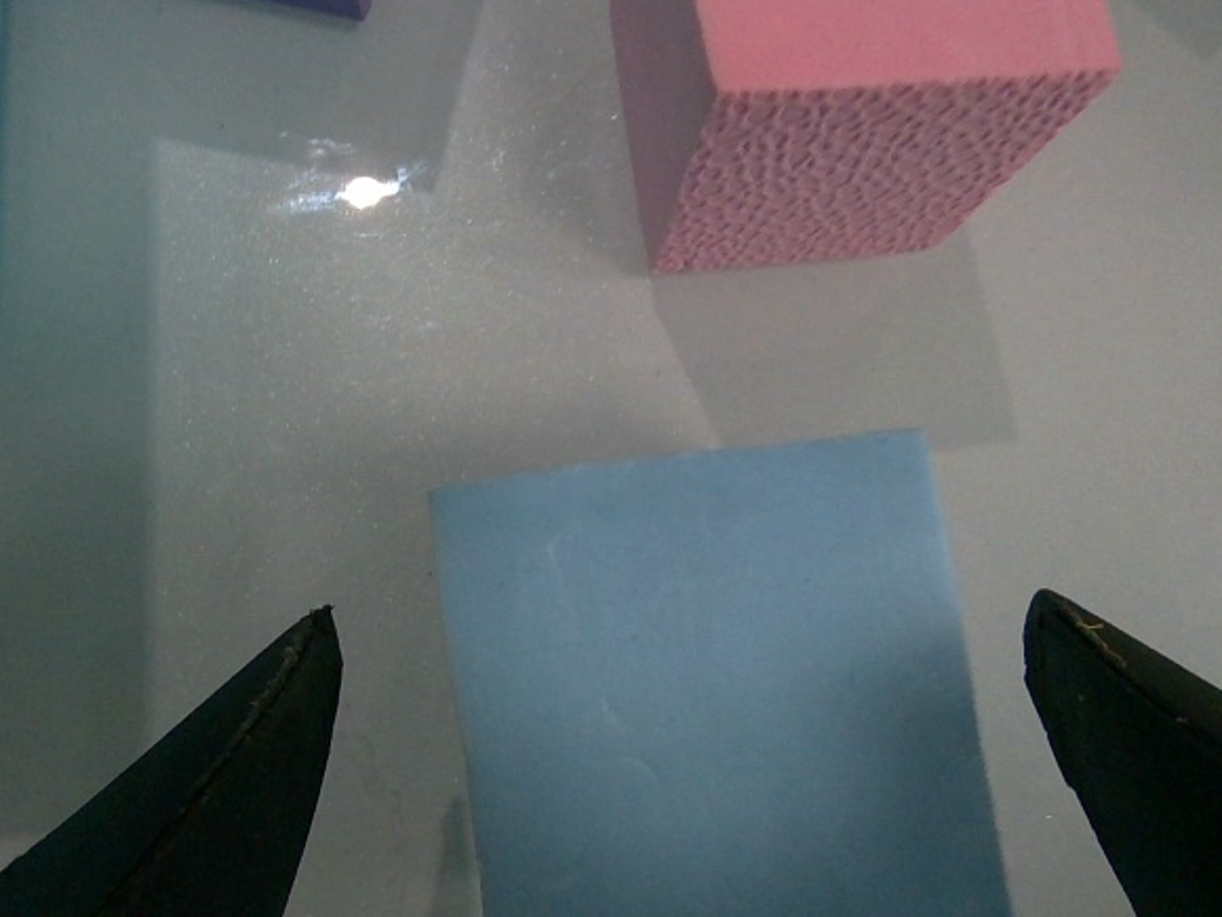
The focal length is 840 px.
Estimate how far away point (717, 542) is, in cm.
9.5
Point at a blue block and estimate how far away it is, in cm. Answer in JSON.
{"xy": [706, 644], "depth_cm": 9.2}
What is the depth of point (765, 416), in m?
0.168
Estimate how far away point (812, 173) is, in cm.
13.6
